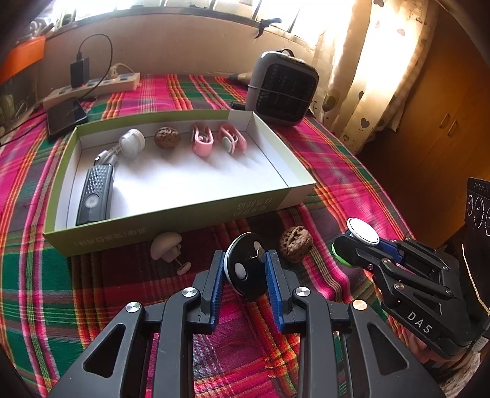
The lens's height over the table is 137 mm.
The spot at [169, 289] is 0 mm above the table.
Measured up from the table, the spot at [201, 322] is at 55 mm.
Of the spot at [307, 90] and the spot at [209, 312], the spot at [307, 90] is higher.
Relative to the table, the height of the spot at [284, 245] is 15 mm.
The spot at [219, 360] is 0 mm above the table.
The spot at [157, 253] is 18 mm above the table.
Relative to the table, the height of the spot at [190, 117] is 26 mm.
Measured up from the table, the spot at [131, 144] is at 22 mm.
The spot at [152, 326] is 48 mm above the table.
